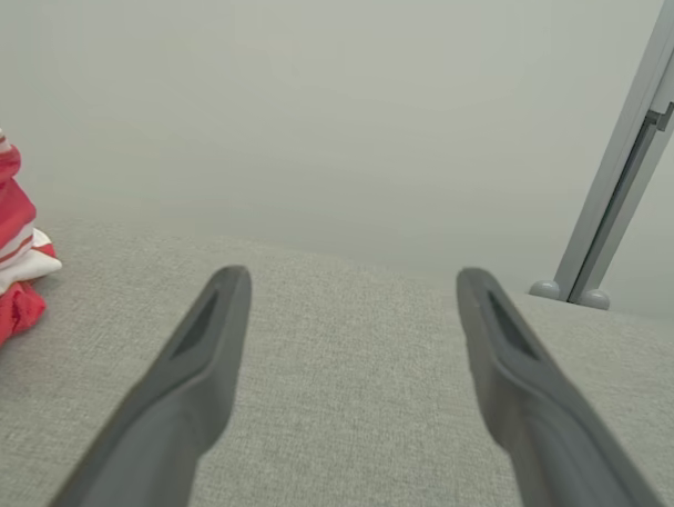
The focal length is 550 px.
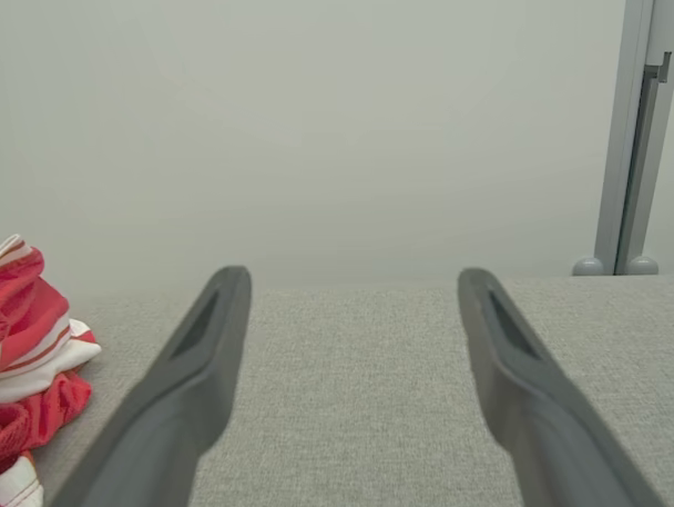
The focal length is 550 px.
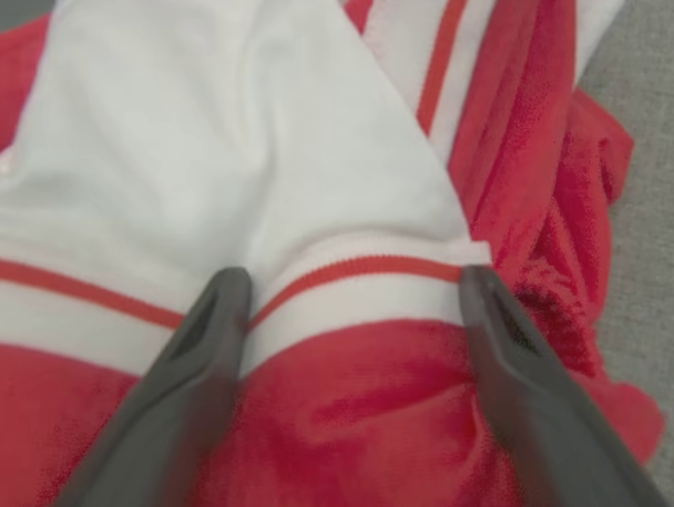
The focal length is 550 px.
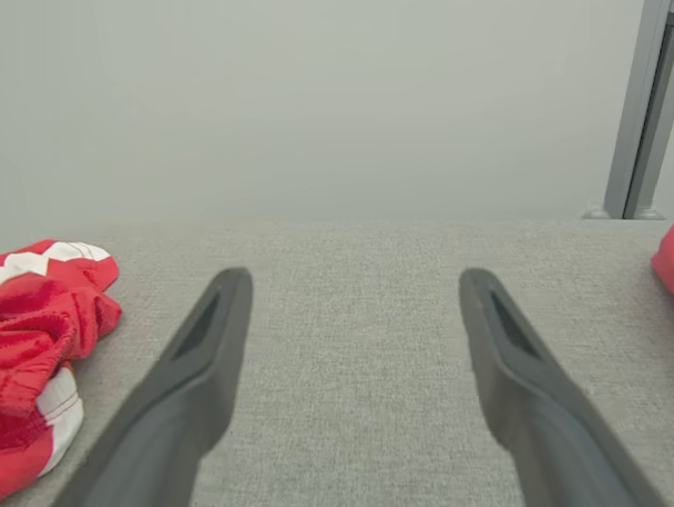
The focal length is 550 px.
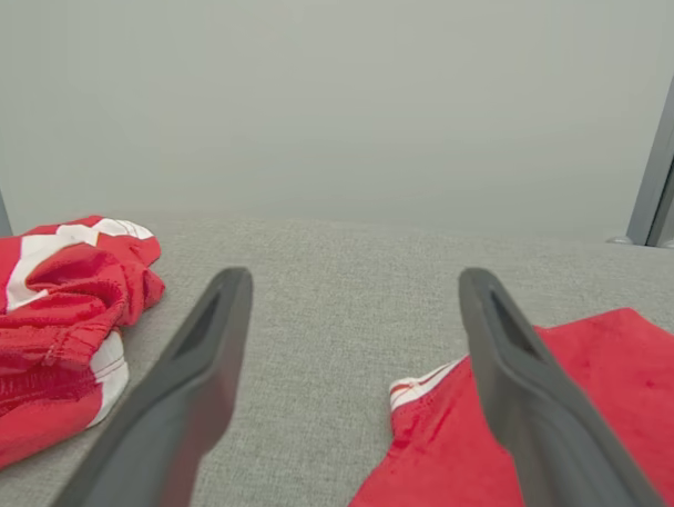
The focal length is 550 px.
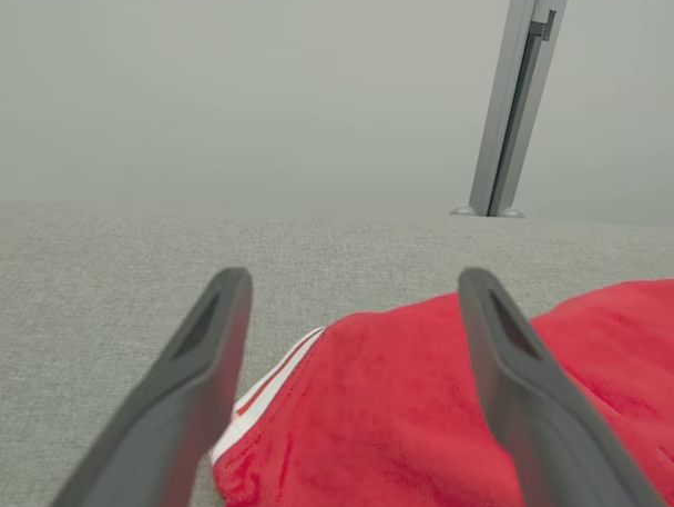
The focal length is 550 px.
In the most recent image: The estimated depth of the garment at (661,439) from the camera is twenty-one centimetres.
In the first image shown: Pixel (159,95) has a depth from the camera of sixty-nine centimetres.
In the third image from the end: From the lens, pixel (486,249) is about thirty-eight centimetres away.
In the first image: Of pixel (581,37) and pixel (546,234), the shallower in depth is pixel (581,37).
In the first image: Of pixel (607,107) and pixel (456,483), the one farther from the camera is pixel (607,107).
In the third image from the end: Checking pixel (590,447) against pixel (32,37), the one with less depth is pixel (590,447).
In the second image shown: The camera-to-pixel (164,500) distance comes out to seven centimetres.
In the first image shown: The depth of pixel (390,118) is sixty-six centimetres.
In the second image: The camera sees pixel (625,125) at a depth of sixty-two centimetres.
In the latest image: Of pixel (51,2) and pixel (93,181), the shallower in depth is pixel (51,2).
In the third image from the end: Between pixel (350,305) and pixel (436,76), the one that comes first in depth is pixel (350,305).
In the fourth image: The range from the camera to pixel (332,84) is sixty-six centimetres.
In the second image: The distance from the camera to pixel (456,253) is seventy-two centimetres.
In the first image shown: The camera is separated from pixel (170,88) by sixty-nine centimetres.
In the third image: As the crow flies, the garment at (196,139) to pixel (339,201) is three centimetres.
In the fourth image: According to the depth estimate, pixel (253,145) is seventy-two centimetres from the camera.
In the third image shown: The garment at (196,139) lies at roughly eleven centimetres from the camera.
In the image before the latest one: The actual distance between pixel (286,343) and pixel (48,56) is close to sixty-five centimetres.
